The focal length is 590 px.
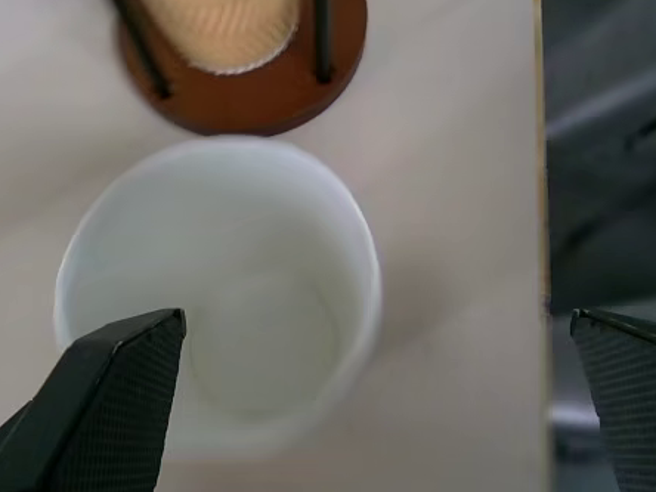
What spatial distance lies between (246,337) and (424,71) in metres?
0.14

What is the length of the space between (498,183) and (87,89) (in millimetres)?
179

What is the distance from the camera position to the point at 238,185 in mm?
159

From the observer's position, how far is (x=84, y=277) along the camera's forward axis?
0.476 feet

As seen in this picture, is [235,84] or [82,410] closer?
[82,410]

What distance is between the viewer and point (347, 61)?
246mm

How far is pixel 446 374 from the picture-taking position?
0.699 feet

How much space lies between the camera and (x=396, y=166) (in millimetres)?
240

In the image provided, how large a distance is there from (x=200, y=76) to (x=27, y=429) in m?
0.21

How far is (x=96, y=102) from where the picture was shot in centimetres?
25.2

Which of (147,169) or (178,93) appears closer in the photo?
(147,169)

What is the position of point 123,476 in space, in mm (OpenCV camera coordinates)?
(-27, 30, 74)

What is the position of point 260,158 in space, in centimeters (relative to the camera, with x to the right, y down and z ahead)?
(-1.7, -2.2, 14.9)

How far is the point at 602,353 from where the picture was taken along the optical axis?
96mm

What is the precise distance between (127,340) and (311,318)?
0.466 feet

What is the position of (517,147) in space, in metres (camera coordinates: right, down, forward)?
(0.077, -0.040, 0.242)

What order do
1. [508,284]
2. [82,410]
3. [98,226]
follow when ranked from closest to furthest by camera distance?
[82,410], [98,226], [508,284]

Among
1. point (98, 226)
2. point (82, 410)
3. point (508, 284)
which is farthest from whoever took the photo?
point (508, 284)

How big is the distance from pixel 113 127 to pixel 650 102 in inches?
14.30

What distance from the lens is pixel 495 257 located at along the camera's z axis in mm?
228

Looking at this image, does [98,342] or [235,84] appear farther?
[235,84]

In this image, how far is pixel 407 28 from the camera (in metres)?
0.26
